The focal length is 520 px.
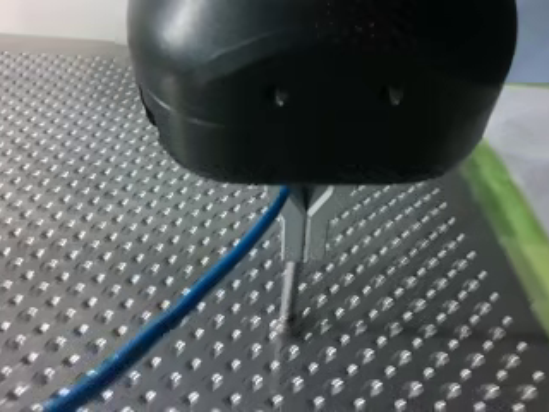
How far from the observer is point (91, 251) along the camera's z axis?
1.060ft

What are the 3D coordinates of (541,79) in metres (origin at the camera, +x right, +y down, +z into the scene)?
(0.353, -0.167, 0.705)

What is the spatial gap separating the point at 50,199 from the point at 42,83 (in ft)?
0.71

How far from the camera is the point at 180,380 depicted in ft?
0.83

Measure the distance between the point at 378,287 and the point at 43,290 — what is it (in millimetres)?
197

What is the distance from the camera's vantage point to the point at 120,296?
0.964ft

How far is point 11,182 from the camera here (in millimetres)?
378

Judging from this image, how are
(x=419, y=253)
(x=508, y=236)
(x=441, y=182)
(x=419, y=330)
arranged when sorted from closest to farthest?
(x=419, y=330)
(x=419, y=253)
(x=508, y=236)
(x=441, y=182)

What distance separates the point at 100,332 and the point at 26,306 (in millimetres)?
46

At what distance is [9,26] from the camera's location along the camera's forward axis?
666 millimetres

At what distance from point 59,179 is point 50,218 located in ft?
0.17

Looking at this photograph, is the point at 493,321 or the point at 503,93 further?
the point at 503,93

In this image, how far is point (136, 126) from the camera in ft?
1.54

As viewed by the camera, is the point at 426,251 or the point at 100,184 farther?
the point at 100,184

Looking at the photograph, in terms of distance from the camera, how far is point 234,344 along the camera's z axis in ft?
0.90

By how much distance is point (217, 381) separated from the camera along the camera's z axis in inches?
9.92

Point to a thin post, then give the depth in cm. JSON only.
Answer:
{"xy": [287, 297], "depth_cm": 27.3}

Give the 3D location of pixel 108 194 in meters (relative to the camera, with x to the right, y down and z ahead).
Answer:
(-0.121, -0.008, 0.379)
